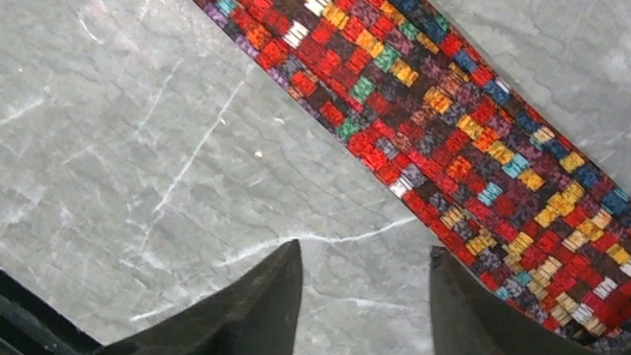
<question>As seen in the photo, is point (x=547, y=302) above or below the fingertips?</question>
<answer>Below</answer>
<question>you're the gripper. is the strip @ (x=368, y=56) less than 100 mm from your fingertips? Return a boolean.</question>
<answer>True</answer>
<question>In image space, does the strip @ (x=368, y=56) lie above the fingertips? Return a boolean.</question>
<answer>True</answer>
